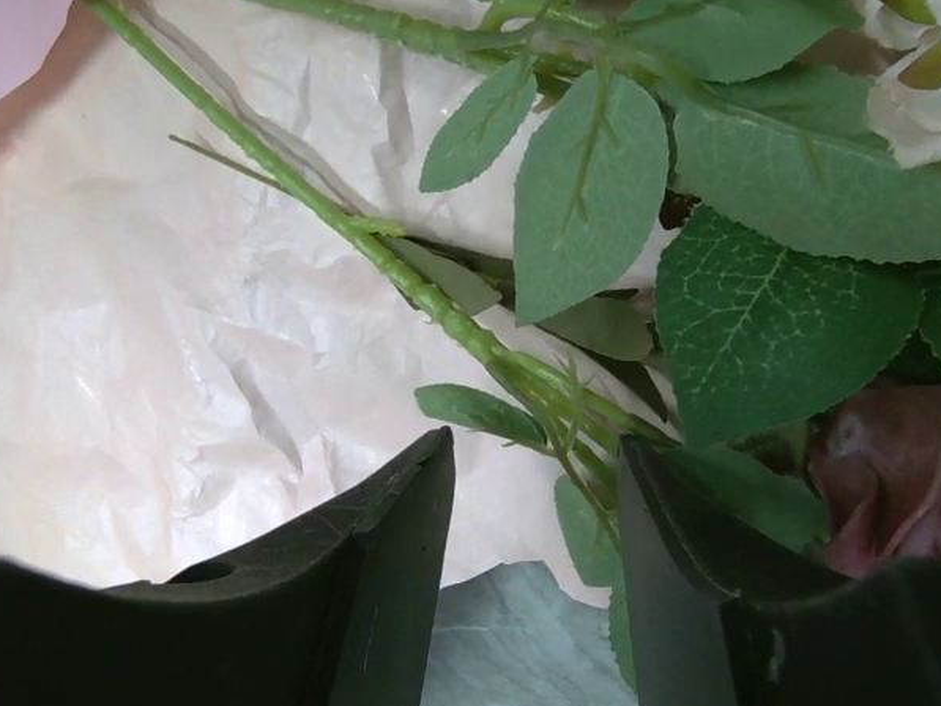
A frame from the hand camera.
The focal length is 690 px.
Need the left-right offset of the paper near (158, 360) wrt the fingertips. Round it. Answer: 12 cm to the left
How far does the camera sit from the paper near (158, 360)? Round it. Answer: ~22 cm
